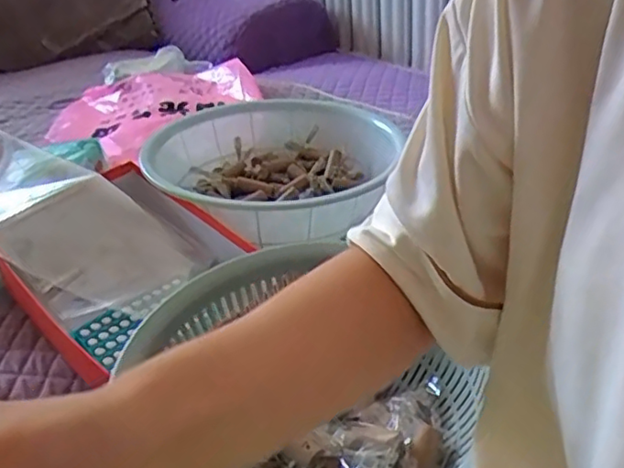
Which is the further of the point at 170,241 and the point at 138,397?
the point at 170,241

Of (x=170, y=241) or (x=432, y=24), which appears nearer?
(x=170, y=241)

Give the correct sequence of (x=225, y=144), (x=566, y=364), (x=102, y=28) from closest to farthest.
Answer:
(x=566, y=364)
(x=225, y=144)
(x=102, y=28)

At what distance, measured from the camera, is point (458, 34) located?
0.951ft

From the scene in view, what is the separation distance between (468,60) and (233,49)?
1244mm

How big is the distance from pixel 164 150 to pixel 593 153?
2.111 feet

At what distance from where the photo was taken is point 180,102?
1.11 metres

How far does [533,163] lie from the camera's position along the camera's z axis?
0.27 metres

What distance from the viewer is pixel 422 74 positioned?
1331 millimetres

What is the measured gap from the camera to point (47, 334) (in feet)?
2.28

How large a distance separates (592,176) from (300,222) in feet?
1.52

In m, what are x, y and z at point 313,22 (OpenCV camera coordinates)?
(0.005, -0.529, 1.578)

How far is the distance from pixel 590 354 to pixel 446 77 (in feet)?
0.46

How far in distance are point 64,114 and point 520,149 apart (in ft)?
3.65

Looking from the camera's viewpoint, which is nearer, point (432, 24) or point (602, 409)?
point (602, 409)

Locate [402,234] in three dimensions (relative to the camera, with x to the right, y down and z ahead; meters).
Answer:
(0.047, 0.000, 0.327)

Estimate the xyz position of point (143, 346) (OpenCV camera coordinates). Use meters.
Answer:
(-0.132, 0.088, 0.496)

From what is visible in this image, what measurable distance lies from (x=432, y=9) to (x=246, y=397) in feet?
4.06

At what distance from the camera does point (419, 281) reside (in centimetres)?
33.2

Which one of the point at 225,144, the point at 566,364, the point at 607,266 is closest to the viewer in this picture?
the point at 607,266

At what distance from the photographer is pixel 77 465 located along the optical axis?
17.2 centimetres

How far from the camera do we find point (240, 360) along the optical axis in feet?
0.83

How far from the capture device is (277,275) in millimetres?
568
